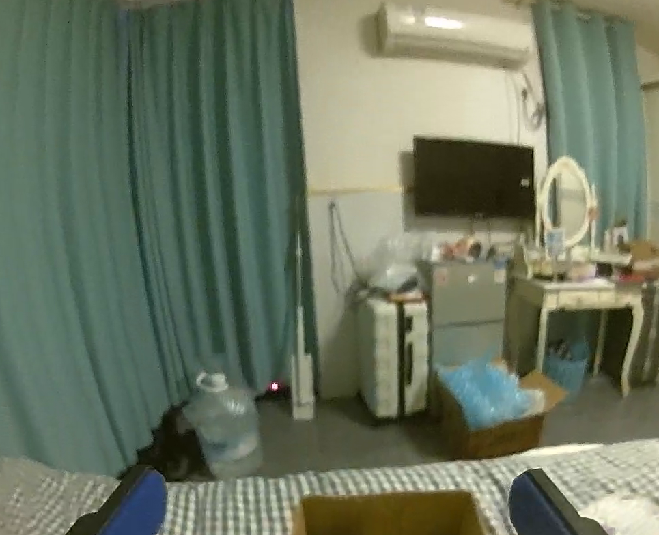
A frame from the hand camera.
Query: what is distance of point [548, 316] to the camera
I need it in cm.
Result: I'd say 216.1cm.
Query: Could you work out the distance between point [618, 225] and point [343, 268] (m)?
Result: The distance is about 1.789m.
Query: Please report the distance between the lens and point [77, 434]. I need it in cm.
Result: The depth is 124.4cm.
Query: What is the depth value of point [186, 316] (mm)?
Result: Its depth is about 2255mm.
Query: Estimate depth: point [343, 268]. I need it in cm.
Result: Looks like 226.2cm.
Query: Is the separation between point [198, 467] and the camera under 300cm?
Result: yes
